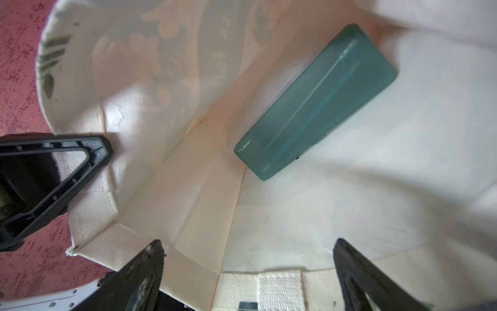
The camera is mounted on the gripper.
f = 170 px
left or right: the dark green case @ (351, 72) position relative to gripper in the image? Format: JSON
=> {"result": "right"}
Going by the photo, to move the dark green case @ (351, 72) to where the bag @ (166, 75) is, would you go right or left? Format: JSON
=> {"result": "left"}
